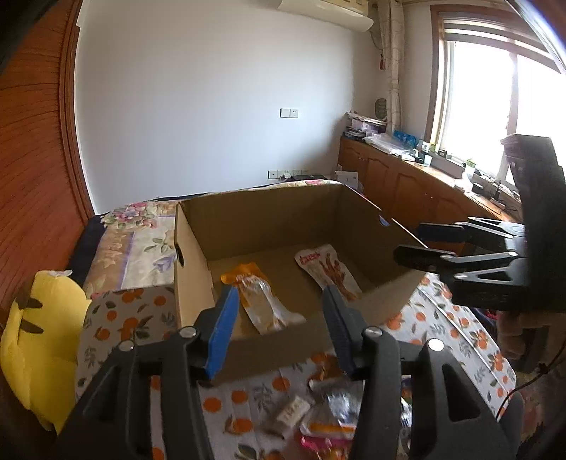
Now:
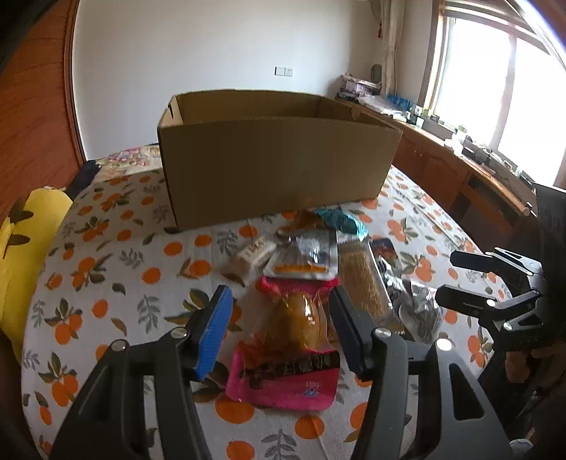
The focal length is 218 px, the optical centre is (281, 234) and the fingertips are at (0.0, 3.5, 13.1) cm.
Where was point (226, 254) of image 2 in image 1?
[264, 411]
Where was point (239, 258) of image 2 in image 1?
[279, 421]
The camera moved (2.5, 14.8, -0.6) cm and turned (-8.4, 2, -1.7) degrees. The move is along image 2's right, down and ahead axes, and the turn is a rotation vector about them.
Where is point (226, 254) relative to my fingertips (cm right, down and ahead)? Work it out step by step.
In image 1: (264, 411)
Lens distortion: too large to triangulate
Estimated depth ~ 21.6 cm
Right of the camera ~ -5.6 cm
Down from the camera ~ 2.0 cm
Offset = (right, down, depth) - fingertips = (-5.6, 2.0, 21.6) - (0.0, 3.5, 13.1) = (-5.6, -1.5, 8.5) cm
Between the fingers? no
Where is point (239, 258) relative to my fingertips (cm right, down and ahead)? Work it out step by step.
In image 1: (279, 421)
Lens distortion: too large to triangulate
Estimated depth ~ 19.9 cm
Right of the camera = (x - centre x) * depth / focal length = (239 - 281) * 19.9 / 218 = -3.8 cm
Down from the camera = (y - centre y) * depth / focal length = (258 - 234) * 19.9 / 218 = 2.2 cm
Offset = (right, down, depth) - fingertips = (-3.8, 2.2, 19.9) - (0.0, 3.5, 13.1) = (-3.8, -1.3, 6.8) cm
Between the fingers? no
